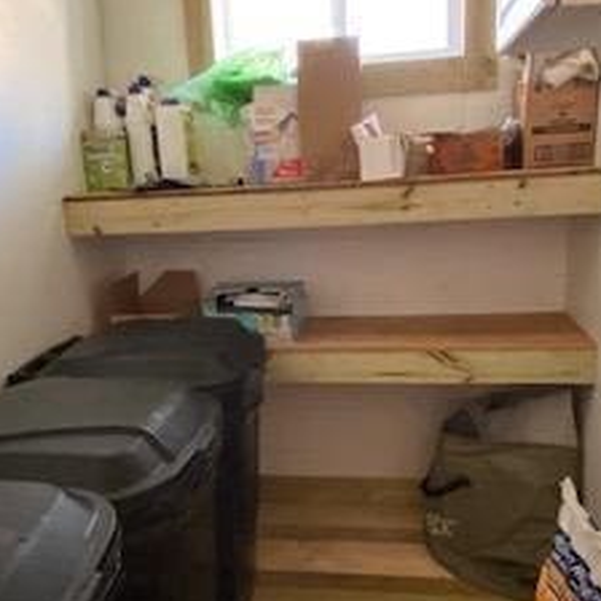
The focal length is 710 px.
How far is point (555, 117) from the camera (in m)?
1.973
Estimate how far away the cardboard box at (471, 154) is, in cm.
208.6
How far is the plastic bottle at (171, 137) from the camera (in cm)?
223.8
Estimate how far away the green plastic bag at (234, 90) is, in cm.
227.1
